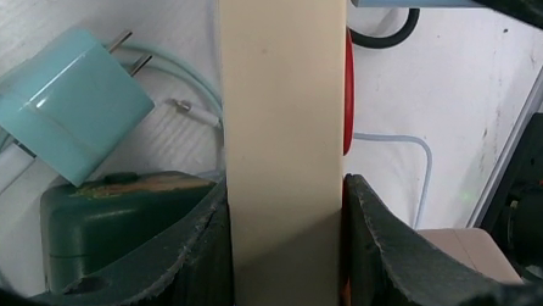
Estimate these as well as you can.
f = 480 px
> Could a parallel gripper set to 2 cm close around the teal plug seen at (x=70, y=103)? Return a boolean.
False
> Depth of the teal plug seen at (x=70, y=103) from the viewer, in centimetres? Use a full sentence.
The distance from the camera to the teal plug seen at (x=70, y=103) is 16.4 cm.
